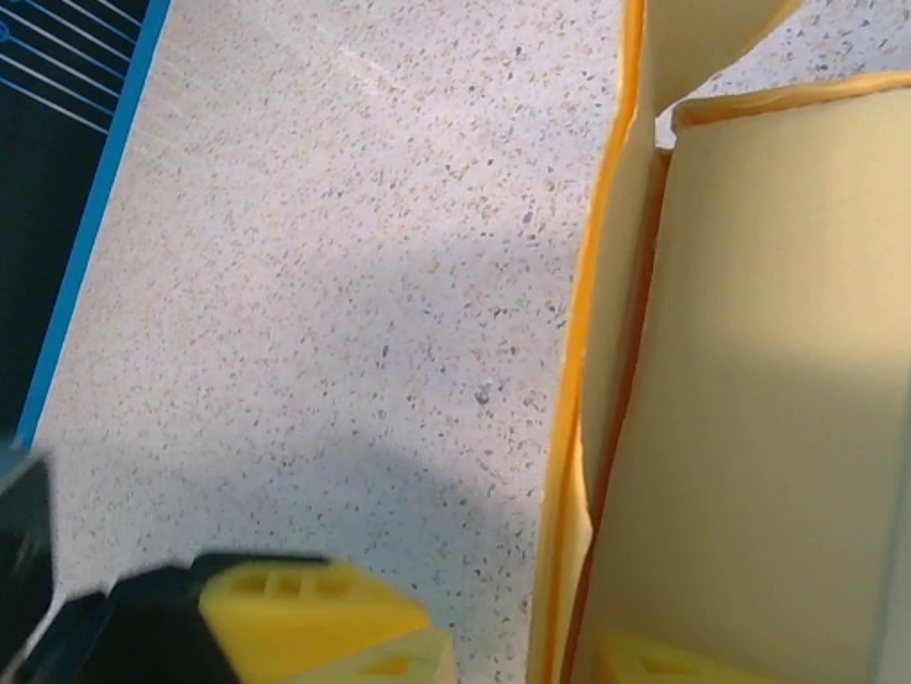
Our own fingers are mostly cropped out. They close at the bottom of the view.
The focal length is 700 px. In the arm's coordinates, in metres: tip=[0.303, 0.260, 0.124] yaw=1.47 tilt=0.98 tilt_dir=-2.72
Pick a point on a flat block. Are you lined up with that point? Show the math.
Flat block: pixel (797, 416)
Where the gripper would land, going straight down: (787, 658)
Gap right in the picture ≈ 0.038 m
Gap up in the picture ≈ 0.028 m
Picture right, in the arm's axes = (cos(yaw), sin(yaw)) = (cos(1.47), sin(1.47)) = (0.101, 0.995)
Picture up, in the arm's axes = (-sin(yaw), cos(yaw)) = (-0.995, 0.101)
Move = gap right × picture right + gap up × picture up = 0.038 × (0.101, 0.995) + 0.028 × (-0.995, 0.101) = (-0.024, 0.041) m
Target = tip + move = (0.303, 0.260) + (-0.024, 0.041) = (0.279, 0.301) m
Length of the move = √((-0.024)² + 0.041²) = 0.048 m
Lined up (within 0.02 m)? 0.048 ≥ 0.02, so no
